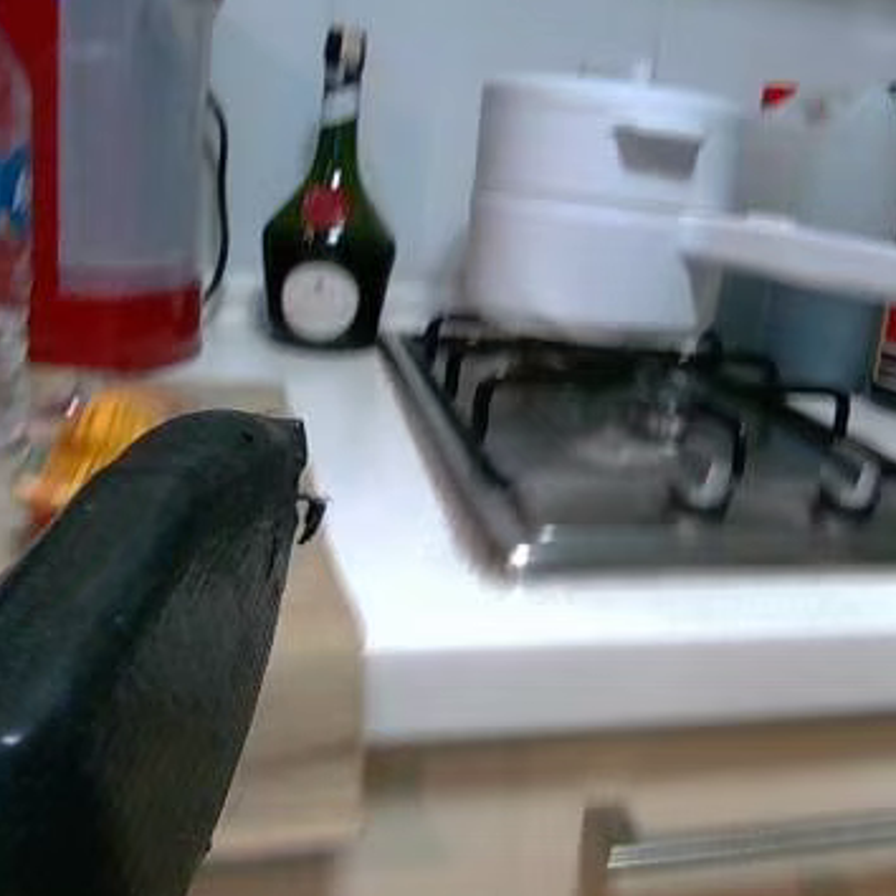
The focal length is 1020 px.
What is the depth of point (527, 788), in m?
0.373
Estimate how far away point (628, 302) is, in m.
0.681
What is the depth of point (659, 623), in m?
0.396
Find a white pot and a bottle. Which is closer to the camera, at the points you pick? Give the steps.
White pot: pixel (603, 224), depth ~ 67.0 cm
Bottle: pixel (327, 241), depth ~ 77.4 cm
Comparison: 67.0 < 77.4
Closer: white pot
